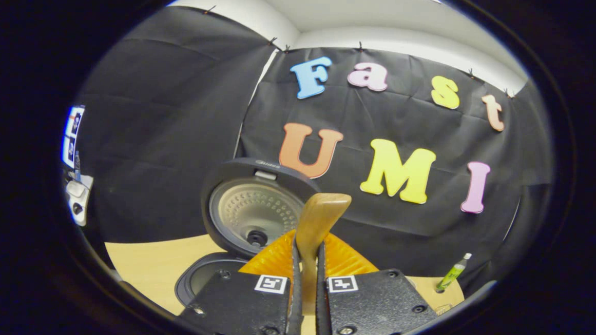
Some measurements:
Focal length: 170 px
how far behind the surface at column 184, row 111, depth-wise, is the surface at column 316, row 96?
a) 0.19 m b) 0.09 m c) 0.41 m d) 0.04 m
a
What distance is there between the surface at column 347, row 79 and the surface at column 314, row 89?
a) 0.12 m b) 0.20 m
b
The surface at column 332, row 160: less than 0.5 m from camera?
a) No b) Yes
a
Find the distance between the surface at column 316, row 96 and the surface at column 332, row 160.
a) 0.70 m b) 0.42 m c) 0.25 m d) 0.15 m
b
